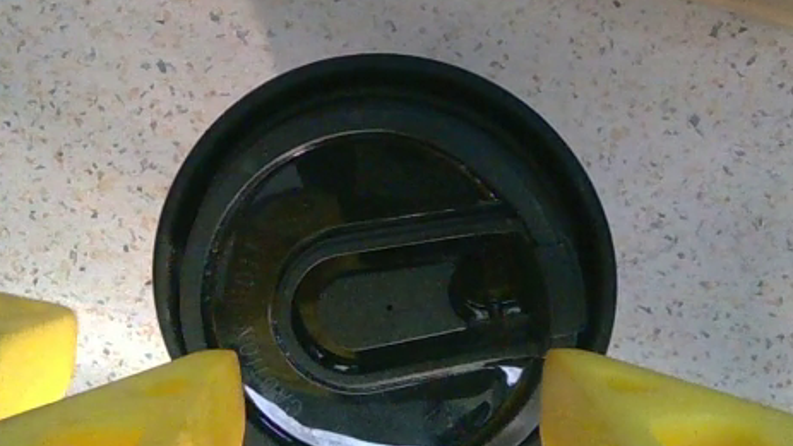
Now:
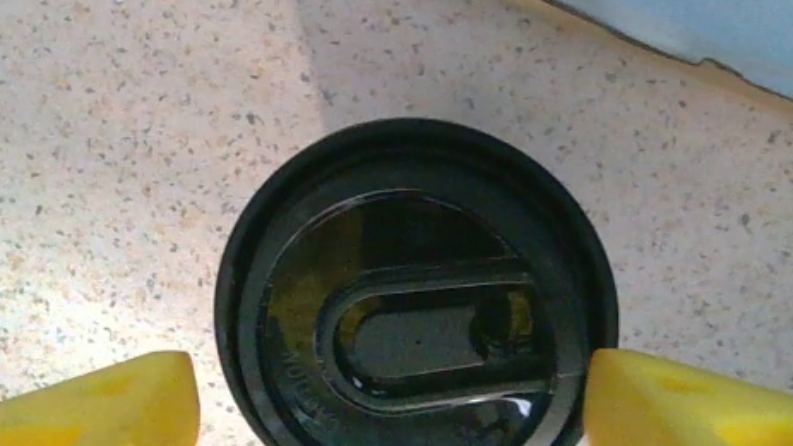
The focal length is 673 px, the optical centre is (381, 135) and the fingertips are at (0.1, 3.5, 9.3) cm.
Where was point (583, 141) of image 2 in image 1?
[515, 54]
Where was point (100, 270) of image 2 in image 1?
[18, 246]
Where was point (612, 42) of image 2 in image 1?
out of view
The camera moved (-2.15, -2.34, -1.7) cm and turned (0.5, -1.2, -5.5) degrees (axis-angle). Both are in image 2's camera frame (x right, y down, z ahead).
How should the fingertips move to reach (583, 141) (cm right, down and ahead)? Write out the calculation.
Same point in image 1: (515, 54)
Lens distortion: small
With the camera's turn undone = (515, 54) rotated by (-0.5, 1.2, 5.5) degrees = (536, 74)
Parallax in y = 74 - 141 = -67 px
Pixels from centre = 74 - 135 = -61 px
Depth = (focal length * move down - pixels from centre * move ahead) / parallax = (673 * (-2.34) - (-61) * (-1.7)) / (-67) = (-1574.82 - 103.7) / (-67) = -1678.52 / (-67) = 25.1 cm
Right of the camera = (x - centre x) * depth / focal length = (583 - 381) * 25.1 / 673 = 7.5 cm
Down from the camera = (y - centre y) * depth / focal length = (141 - 135) * 25.1 / 673 = 0.2 cm
Offset = (right, down, depth) - fingertips = (7.5, 0.2, 25.1) - (0.1, 3.5, 9.3) = (7.4, -3.3, 15.8) cm
Between the fingers? no
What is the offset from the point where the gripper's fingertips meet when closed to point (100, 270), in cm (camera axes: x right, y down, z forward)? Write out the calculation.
Same point in image 1: (18, 246)
Lens distortion: small
With the camera's turn undone = (18, 246) rotated by (-0.5, 1.2, 5.5) degrees = (26, 216)
Parallax in x = 26 - 100 = -74 px
Pixels from centre = 26 - 381 = -355 px
Depth = (focal length * move right - pixels from centre * move ahead) / parallax = (673 * (-2.15) - (-355) * (-1.7)) / (-74) = (-1446.95 - 603.5) / (-74) = -2050.45 / (-74) = 27.7 cm
Right of the camera = (x - centre x) * depth / focal length = (100 - 381) * 27.7 / 673 = -11.6 cm
Down from the camera = (y - centre y) * depth / focal length = (270 - 135) * 27.7 / 673 = 5.6 cm
Offset = (right, down, depth) - fingertips = (-11.6, 5.6, 27.7) - (0.1, 3.5, 9.3) = (-11.7, 2.1, 18.4) cm
Between the fingers? no
